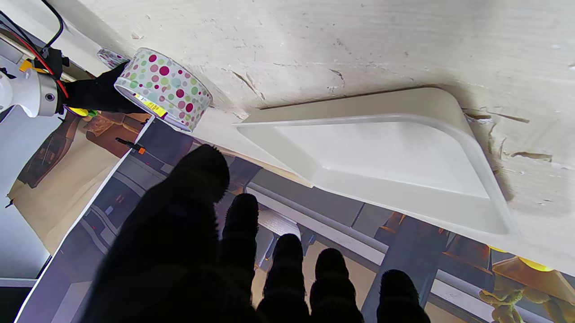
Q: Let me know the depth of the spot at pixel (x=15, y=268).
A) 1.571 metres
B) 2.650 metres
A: B
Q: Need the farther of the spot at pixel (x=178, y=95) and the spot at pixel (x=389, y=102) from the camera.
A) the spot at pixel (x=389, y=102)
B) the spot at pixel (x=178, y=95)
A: B
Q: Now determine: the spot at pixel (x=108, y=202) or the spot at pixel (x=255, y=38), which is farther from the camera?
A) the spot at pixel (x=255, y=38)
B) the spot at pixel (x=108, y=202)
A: B
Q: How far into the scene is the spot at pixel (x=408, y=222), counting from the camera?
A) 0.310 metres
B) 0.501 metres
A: B
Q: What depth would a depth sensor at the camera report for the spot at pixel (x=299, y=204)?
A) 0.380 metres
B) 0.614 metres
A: B
